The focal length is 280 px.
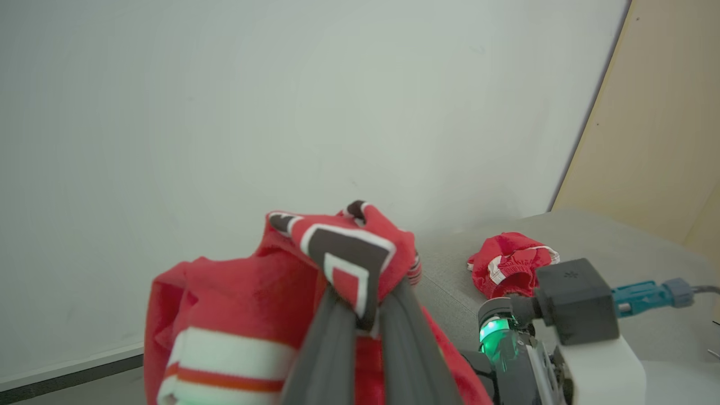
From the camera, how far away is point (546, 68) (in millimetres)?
1064

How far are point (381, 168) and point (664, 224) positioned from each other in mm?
1277

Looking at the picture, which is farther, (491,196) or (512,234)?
(491,196)

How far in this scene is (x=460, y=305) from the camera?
20.59 inches

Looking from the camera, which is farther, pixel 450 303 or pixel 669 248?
pixel 669 248

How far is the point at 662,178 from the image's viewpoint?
3.546 ft

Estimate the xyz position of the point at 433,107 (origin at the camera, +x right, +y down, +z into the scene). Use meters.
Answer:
(0.222, -0.327, 0.832)

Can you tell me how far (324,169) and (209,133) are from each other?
0.901 feet

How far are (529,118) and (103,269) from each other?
4.751 ft

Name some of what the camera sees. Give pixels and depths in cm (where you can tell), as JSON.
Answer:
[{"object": "sofa", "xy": [596, 235], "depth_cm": 76.2}, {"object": "jersey", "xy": [242, 303]}]

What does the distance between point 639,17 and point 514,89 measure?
67.1cm

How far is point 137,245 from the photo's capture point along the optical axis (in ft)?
1.77

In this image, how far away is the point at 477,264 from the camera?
53.1 centimetres

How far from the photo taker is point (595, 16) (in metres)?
1.12

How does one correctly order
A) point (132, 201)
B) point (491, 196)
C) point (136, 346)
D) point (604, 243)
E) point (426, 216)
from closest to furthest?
point (132, 201), point (136, 346), point (604, 243), point (426, 216), point (491, 196)

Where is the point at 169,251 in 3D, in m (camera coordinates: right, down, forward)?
(-0.411, 0.079, 0.578)

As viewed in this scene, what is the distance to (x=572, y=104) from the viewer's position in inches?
51.01

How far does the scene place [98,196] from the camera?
0.47m
